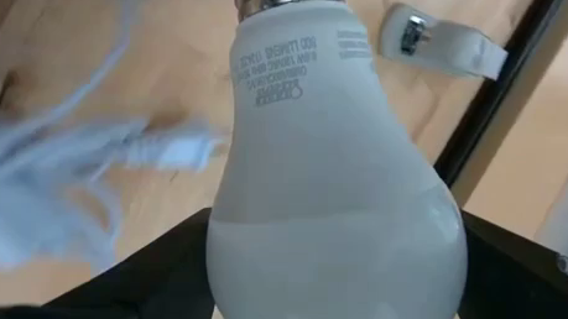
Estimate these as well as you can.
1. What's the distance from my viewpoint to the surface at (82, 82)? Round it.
About 7 in.
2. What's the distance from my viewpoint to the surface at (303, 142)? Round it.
About 3 in.
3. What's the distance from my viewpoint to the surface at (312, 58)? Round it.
About 3 in.
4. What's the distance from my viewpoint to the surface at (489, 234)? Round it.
About 3 in.
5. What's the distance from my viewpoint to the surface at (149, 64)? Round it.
About 7 in.
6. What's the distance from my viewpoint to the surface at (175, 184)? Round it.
About 8 in.
